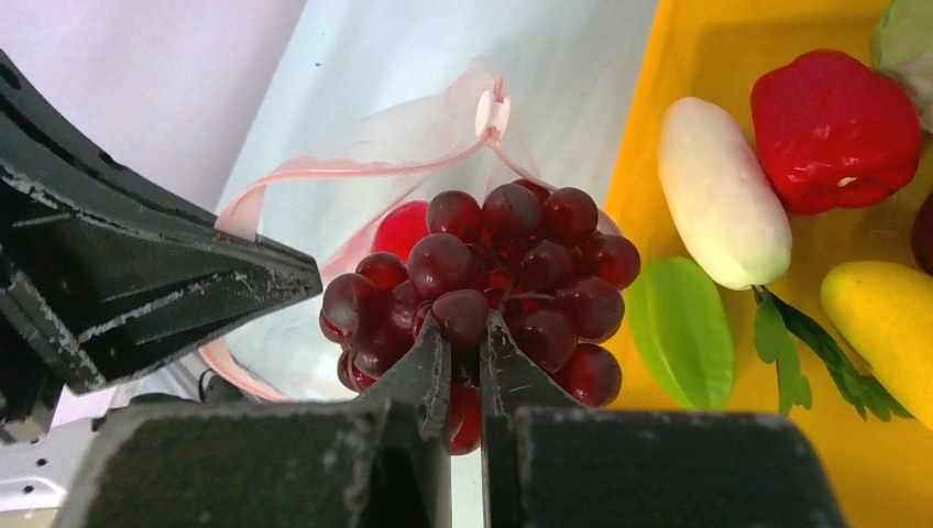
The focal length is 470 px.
If the robot shifts sideways to the camera's right, does it go away from or toward the white radish?
A) toward B) away from
Answer: A)
If the photo is trimmed a little at a time from the top, which of the white radish or the red pepper at column 834, row 114 gets cut off first?
A) the white radish B) the red pepper
Answer: B)
Where should a robot be, right or left of the red pepper at column 834, row 114, to push it away from the side edge of the picture it's nearest?
A) left B) right
Answer: B)
Is it false that the rigid yellow tray at column 721, row 41 sits left of the photo's centre?
A) no B) yes
Answer: B)
